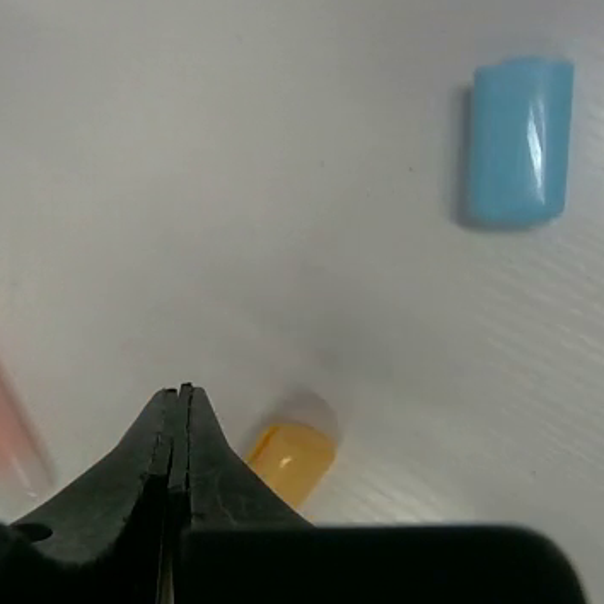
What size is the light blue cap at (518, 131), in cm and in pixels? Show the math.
Actual span ≈ 4.3 cm
Edges: (512, 228), (524, 58)
Span in pixels = √((524 - 512)² + (228 - 58)²) = 170 px
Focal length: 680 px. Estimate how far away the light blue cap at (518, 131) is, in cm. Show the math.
Distance = focal length · actual span / span in pixels = 680 · 4.3 / 170 = 17.2 cm
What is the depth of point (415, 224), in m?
0.20
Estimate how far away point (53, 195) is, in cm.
24.5
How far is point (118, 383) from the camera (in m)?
0.24
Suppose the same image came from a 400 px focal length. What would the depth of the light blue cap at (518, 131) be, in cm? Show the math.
Distance = focal length · actual span / span in pixels = 400 · 4.3 / 170 = 10.1 cm
